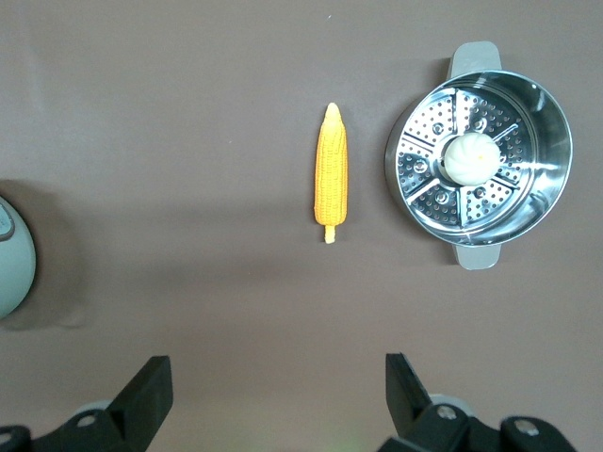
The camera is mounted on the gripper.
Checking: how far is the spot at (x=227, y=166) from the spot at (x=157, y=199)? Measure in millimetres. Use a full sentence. A straight line from the spot at (x=227, y=166) to the spot at (x=157, y=199) would be 127 mm long.
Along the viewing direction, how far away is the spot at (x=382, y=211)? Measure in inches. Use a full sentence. Relative to the camera, the spot at (x=382, y=211) sits at a depth of 23.0 in.
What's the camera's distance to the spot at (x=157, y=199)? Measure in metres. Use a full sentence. From the viewpoint of this photo, the spot at (x=157, y=199) is 0.588 m away.
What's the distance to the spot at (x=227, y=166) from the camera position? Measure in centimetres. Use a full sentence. Measured from the camera, the spot at (x=227, y=166) is 57.6 cm away.
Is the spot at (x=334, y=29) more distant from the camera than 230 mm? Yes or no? Yes.
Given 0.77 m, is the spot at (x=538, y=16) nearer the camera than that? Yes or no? Yes.
